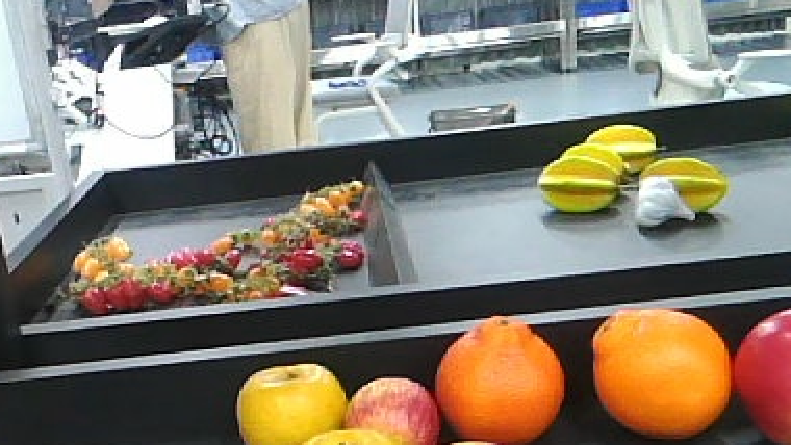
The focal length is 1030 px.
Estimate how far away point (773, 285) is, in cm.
91.2
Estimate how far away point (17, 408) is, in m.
0.822
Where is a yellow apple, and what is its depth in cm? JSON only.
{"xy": [288, 404], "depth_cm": 73.7}
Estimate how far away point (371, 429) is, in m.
0.713
